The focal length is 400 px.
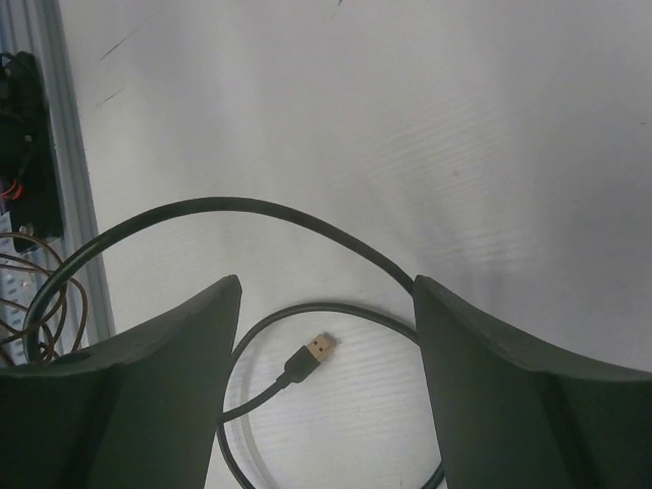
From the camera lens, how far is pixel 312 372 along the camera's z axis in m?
0.244

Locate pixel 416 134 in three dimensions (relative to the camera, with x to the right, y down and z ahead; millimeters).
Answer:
(50, -63, 228)

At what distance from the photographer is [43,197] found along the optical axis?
37.5 cm

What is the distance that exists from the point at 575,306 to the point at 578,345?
0.019 m

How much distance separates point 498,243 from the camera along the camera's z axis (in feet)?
0.683

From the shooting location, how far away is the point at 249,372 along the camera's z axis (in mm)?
275

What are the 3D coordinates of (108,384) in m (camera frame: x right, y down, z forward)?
(-0.035, 0.022, 0.062)

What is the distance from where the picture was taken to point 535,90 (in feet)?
0.664

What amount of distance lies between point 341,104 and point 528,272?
0.147 m

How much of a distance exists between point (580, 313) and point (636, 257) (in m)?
0.036

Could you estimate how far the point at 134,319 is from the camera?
0.326 metres

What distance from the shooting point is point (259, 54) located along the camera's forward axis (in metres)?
0.276

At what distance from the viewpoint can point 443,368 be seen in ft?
0.371

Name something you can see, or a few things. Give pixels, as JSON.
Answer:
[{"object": "black cable", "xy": [256, 209]}]

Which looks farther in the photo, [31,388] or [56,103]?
[56,103]

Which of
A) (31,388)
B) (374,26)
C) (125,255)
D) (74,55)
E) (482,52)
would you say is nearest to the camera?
(31,388)

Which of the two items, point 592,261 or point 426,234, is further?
point 426,234
